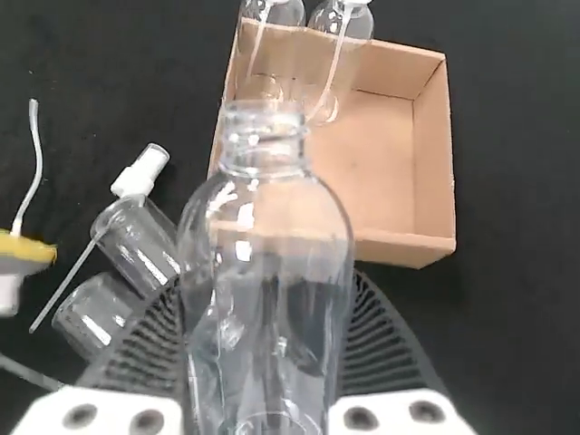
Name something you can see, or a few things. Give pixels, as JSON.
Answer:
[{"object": "open bottle", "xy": [264, 245]}]

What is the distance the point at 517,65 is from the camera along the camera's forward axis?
0.356 meters

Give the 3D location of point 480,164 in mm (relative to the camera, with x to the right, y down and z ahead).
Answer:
(152, -37, 322)

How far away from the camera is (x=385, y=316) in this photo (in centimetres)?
10.2

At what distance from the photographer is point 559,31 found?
37.4 cm

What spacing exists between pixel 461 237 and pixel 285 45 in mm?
189

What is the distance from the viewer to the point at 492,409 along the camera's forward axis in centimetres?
26.7

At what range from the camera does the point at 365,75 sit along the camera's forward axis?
1.082 ft

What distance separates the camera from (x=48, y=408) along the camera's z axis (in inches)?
2.94

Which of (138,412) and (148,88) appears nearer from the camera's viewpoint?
(138,412)

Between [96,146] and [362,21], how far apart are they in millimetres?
207

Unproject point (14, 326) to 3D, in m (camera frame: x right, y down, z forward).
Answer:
(-0.165, 0.070, 0.252)

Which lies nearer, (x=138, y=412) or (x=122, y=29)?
(x=138, y=412)

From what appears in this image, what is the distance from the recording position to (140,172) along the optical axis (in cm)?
27.7

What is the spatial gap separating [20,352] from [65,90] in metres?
0.180

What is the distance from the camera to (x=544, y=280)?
29.7 cm

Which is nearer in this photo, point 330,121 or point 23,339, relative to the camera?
point 23,339

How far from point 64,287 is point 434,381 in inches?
9.77
